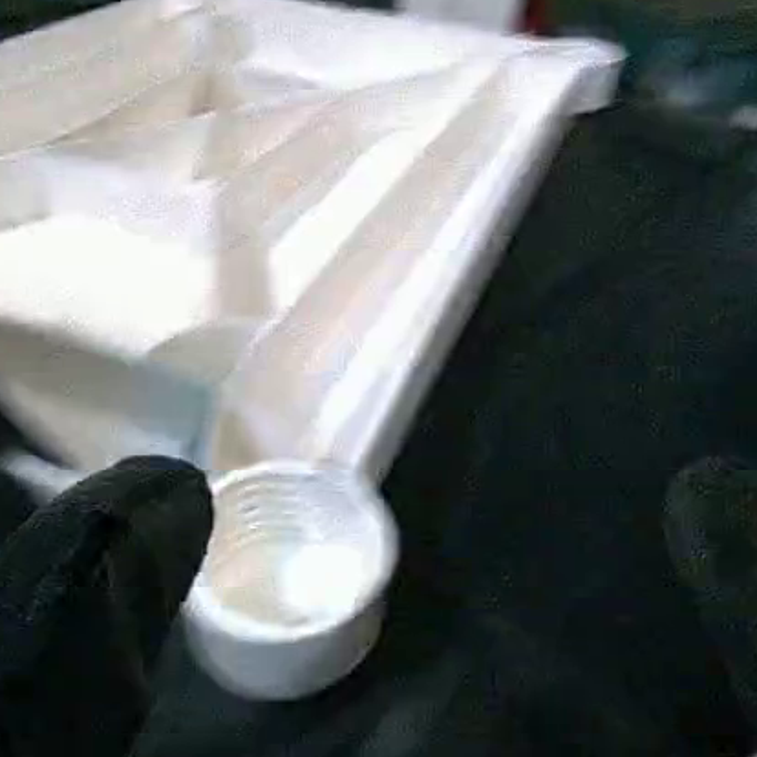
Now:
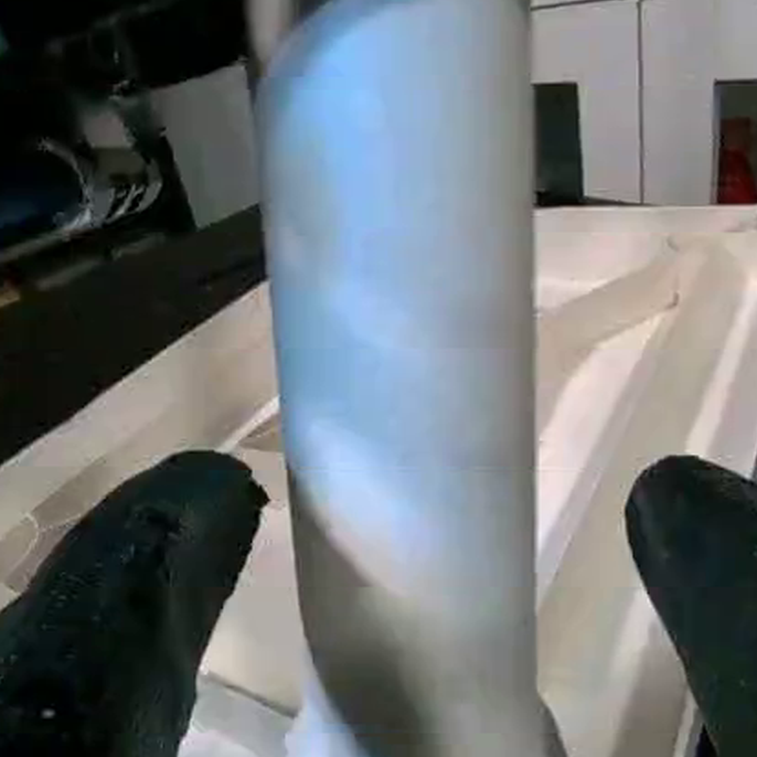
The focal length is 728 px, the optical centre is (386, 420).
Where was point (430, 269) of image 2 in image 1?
out of view
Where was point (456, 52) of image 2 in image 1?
out of view
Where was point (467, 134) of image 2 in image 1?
out of view
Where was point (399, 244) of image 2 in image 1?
out of view
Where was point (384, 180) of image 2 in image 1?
out of view
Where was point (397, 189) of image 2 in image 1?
out of view
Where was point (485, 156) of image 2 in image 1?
out of view
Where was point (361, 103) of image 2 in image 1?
out of view
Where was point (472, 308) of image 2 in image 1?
out of view
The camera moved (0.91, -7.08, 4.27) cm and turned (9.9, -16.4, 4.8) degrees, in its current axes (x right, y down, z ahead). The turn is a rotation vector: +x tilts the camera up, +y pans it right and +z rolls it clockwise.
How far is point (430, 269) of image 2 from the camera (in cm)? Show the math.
In image 1: out of view, so can't triangulate
Depth ≈ 8.8 cm
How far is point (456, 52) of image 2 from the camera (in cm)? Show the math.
In image 1: out of view, so can't triangulate
Depth ≈ 8.8 cm
